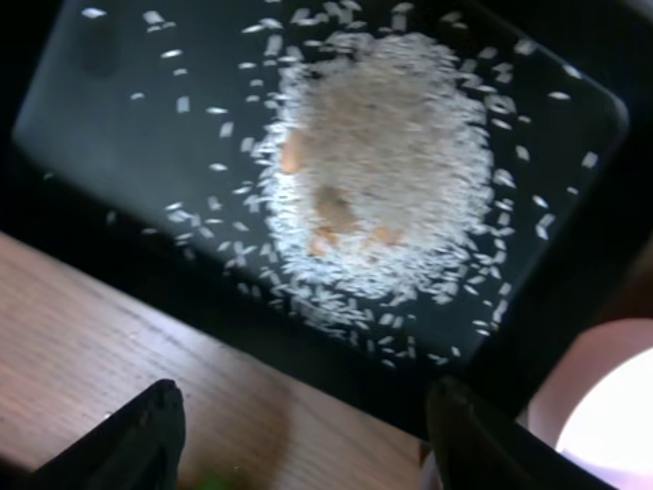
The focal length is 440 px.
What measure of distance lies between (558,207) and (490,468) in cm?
18.8

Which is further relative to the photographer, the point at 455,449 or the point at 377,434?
the point at 377,434

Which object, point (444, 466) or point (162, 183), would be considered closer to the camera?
point (444, 466)

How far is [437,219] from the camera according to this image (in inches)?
8.34

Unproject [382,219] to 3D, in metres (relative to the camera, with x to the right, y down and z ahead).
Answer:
(0.026, -0.012, 0.207)

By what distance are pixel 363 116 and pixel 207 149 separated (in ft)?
0.237

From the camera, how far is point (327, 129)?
0.649 feet

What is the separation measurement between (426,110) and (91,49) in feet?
0.492

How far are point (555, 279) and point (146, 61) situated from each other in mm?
212

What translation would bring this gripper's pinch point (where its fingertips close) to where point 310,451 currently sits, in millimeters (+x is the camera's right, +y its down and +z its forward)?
(-3, 81, 151)

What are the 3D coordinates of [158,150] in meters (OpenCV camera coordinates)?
(-0.077, -0.043, 0.198)

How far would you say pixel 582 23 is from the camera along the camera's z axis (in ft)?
0.591

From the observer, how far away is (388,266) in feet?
0.715

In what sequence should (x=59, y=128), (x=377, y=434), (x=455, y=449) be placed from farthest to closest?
(x=377, y=434), (x=59, y=128), (x=455, y=449)

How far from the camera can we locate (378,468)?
252mm

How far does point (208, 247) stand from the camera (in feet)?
0.691

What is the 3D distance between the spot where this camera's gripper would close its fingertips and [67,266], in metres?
0.121

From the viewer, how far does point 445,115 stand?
202 millimetres

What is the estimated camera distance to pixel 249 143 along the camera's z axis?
0.200 m

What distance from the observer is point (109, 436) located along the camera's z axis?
6.7 cm

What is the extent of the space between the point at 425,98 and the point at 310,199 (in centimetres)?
6.8

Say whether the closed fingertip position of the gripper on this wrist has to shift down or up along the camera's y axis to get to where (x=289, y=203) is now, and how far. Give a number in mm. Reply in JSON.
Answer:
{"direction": "up", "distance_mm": 53}

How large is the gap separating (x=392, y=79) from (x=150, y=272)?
138 millimetres

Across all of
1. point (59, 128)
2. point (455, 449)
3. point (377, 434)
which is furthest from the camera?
point (377, 434)

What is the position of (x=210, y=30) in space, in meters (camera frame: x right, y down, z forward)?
(-0.051, -0.093, 0.188)

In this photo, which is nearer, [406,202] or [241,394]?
[406,202]

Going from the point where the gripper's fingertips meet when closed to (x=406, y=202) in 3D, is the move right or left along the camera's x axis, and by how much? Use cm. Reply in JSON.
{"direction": "right", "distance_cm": 4.2}
